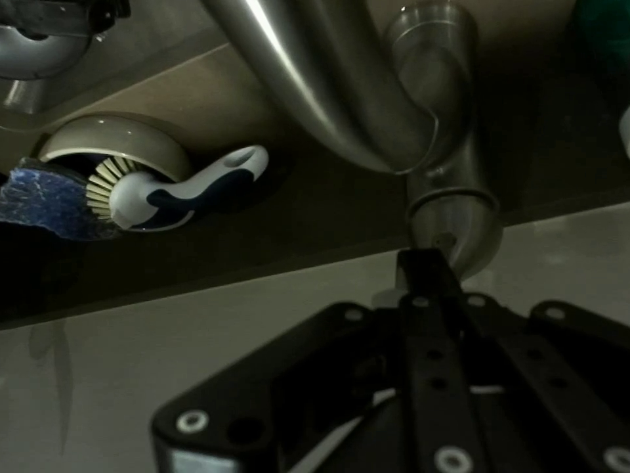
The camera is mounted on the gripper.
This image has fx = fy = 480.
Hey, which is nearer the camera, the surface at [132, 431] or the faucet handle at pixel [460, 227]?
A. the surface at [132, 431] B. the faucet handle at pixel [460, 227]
B. the faucet handle at pixel [460, 227]

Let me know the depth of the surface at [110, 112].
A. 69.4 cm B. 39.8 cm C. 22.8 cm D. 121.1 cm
B. 39.8 cm

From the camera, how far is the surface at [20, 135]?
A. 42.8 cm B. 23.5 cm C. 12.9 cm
A. 42.8 cm

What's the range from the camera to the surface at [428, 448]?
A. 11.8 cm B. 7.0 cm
B. 7.0 cm

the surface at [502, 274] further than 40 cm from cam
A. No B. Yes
A. No

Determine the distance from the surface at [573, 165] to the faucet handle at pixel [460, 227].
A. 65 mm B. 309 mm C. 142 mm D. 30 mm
C. 142 mm

